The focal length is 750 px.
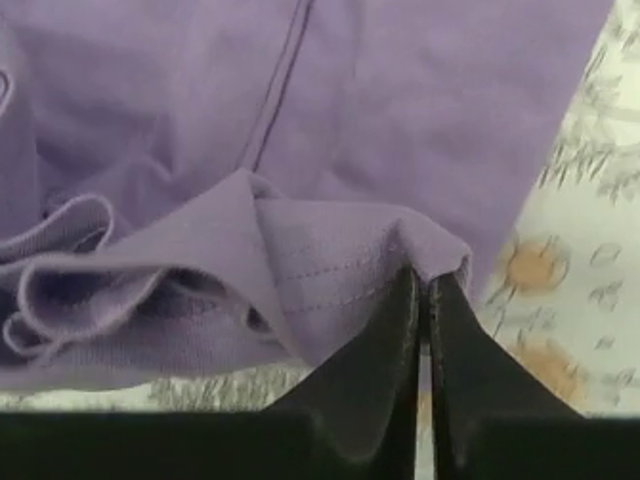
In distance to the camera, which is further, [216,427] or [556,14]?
[556,14]

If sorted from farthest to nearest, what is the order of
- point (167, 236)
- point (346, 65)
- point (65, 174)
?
1. point (65, 174)
2. point (346, 65)
3. point (167, 236)

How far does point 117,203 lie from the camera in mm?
255

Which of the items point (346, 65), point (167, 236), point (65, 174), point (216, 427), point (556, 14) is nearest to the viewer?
point (216, 427)

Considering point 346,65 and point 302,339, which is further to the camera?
point 346,65

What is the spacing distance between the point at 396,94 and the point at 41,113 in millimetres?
125

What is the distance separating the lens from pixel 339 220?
154 mm

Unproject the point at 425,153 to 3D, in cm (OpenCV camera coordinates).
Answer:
(3.3, -2.7, 23.0)

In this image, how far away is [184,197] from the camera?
0.834ft

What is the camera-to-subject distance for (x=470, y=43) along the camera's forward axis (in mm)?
221

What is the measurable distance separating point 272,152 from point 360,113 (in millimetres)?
32

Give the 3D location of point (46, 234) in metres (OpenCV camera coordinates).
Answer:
(-0.059, -0.002, 0.174)

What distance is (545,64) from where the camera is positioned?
8.48 inches

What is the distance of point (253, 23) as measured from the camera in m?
0.24

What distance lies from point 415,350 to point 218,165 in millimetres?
154

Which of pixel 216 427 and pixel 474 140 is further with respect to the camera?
pixel 474 140

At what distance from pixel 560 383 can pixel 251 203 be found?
0.407 feet

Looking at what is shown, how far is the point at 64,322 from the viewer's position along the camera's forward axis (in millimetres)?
160

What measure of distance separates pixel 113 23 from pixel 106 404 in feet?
0.44

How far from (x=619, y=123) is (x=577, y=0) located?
1.51 inches

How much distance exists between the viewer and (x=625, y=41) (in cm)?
20.7

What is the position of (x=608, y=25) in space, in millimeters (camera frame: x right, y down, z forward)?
(84, -63, 208)

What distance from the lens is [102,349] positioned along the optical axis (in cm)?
16.7
